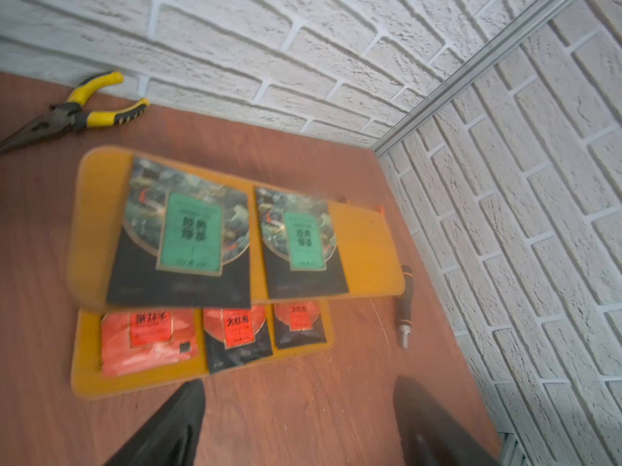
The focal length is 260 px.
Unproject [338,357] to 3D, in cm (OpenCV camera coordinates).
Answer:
(4.0, 17.5, 39.0)

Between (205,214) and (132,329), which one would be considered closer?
(205,214)

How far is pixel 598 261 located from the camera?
0.491 meters

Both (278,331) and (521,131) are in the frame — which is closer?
(278,331)

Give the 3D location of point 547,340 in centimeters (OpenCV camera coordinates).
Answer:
(48.2, 20.6, 54.9)

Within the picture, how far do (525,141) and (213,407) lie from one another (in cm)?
69.8

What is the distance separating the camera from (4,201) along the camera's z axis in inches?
8.96

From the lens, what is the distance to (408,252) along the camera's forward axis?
632 mm

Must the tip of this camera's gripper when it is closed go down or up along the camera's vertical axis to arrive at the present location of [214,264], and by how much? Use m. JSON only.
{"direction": "up", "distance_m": 0.034}

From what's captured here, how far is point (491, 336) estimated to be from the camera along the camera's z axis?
0.618 m

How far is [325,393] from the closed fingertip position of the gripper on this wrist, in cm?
30.2

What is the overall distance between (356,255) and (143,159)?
7.86 inches

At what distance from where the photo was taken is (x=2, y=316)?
200 mm

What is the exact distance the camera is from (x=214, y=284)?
0.539ft

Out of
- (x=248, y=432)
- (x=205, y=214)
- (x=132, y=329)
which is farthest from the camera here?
(x=248, y=432)

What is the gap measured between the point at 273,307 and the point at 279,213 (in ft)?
0.525

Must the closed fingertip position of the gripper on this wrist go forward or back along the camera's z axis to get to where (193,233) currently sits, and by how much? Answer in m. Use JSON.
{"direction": "forward", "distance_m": 0.073}

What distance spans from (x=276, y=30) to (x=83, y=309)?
1.300ft

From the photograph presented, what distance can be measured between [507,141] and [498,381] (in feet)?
1.658

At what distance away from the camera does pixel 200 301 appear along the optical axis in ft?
0.513

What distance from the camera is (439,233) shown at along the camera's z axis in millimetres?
682

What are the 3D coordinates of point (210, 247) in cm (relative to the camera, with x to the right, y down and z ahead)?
(-6.7, 0.9, 17.0)

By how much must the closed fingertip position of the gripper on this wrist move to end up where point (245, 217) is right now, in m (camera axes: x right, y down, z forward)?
(-0.048, -0.064, 0.108)

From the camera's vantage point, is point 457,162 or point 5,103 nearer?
point 5,103

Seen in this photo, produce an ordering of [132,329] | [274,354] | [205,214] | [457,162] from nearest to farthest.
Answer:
[205,214] → [132,329] → [274,354] → [457,162]

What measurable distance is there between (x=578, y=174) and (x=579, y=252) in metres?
0.135

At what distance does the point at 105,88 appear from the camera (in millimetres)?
332
